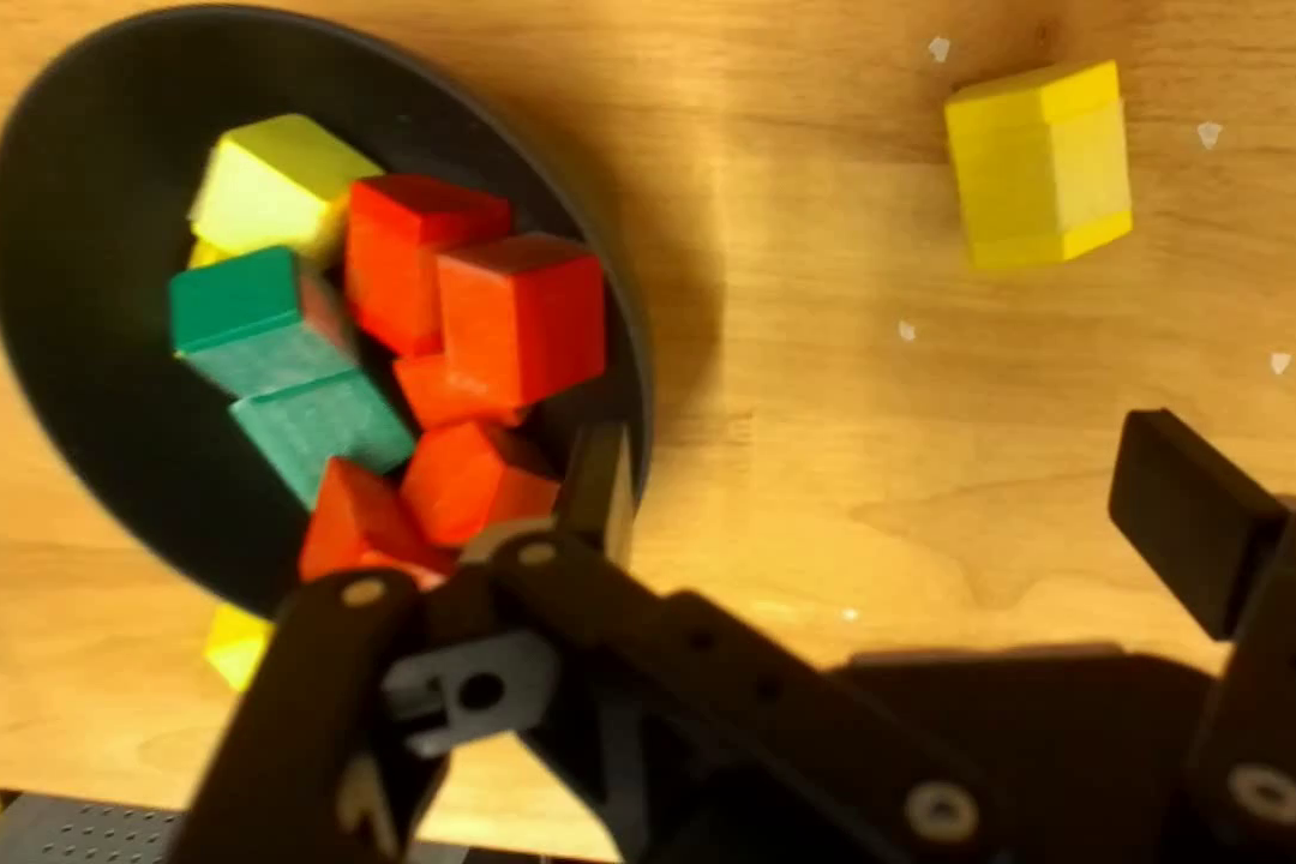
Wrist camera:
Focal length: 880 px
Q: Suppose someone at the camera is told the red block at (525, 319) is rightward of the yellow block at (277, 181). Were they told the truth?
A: Yes.
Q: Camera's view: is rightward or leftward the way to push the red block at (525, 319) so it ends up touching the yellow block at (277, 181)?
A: Leftward.
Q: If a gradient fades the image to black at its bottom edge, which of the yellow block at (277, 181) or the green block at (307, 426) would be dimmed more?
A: The green block.
